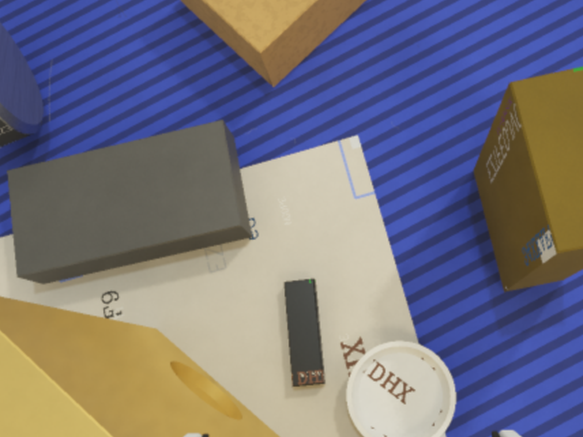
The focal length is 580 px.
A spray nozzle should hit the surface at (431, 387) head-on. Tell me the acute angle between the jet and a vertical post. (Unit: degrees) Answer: about 0°
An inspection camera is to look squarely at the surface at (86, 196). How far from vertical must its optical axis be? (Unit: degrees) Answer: about 0°
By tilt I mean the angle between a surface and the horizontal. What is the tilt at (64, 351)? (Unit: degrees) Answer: about 90°
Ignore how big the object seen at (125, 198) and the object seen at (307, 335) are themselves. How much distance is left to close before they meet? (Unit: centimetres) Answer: about 3.4cm
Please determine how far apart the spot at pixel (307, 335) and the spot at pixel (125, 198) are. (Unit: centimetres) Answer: about 12.6cm
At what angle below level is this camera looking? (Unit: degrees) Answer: about 72°
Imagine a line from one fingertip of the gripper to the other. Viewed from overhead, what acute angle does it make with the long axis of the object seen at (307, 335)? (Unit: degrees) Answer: about 85°
